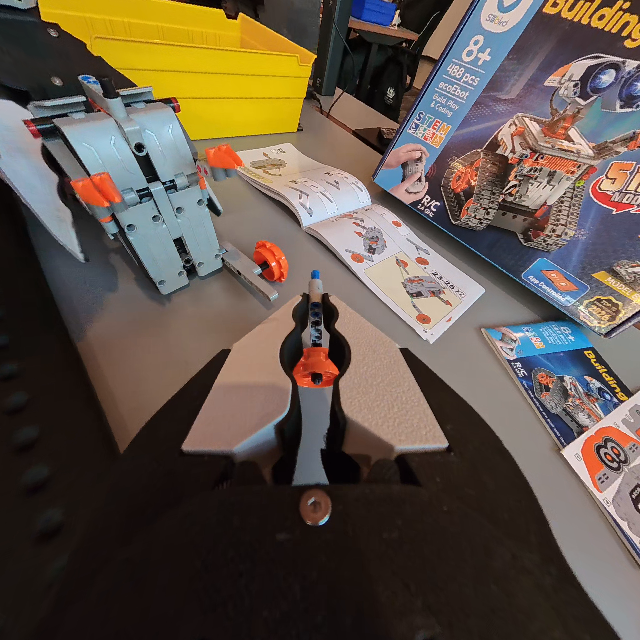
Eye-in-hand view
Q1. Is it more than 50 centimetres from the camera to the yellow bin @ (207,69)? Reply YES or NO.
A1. NO

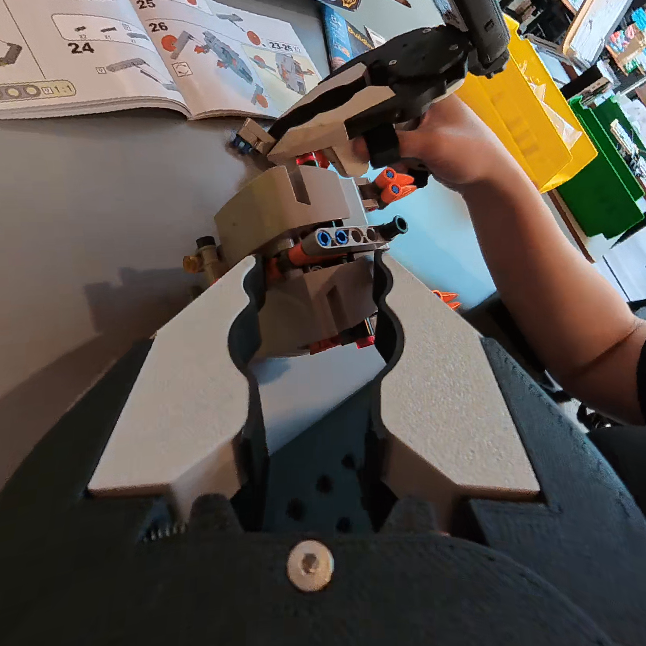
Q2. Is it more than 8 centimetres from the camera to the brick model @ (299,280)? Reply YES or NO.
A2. YES

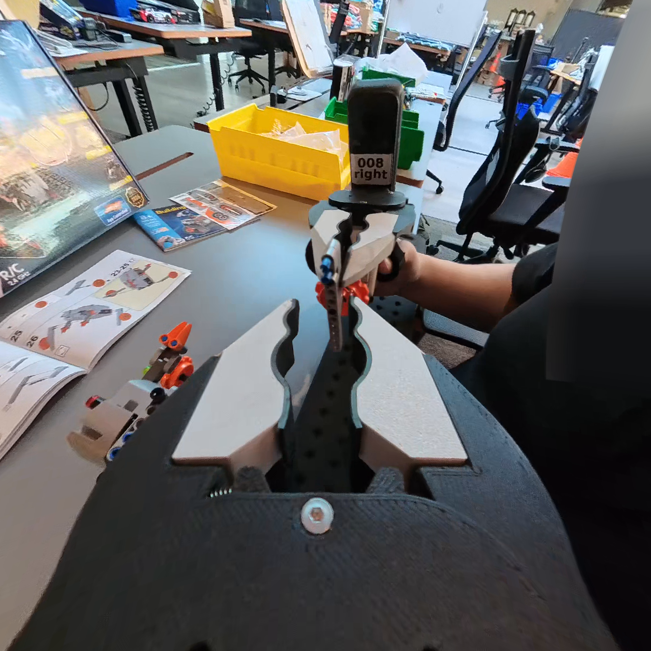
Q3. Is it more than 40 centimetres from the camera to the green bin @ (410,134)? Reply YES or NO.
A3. YES

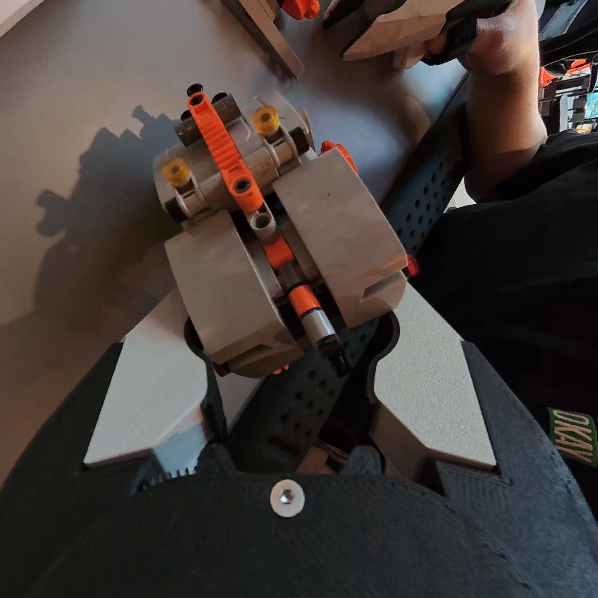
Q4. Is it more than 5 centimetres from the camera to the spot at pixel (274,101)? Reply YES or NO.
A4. YES

